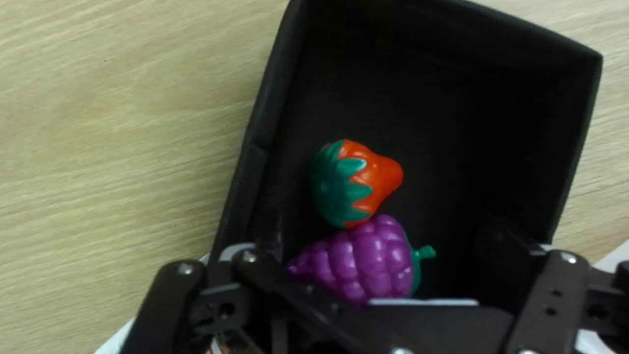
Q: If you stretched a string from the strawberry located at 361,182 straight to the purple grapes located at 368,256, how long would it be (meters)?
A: Best guess: 0.033 meters.
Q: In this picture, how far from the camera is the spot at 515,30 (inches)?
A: Approximately 5.9 inches.
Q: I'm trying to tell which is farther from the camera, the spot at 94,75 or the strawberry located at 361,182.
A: The spot at 94,75, it's more distant.
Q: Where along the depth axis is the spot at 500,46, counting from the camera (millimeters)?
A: Roughly 170 millimeters.
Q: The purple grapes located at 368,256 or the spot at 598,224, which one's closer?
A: Closer: the purple grapes located at 368,256
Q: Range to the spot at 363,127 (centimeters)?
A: The depth is 21.4 centimeters.
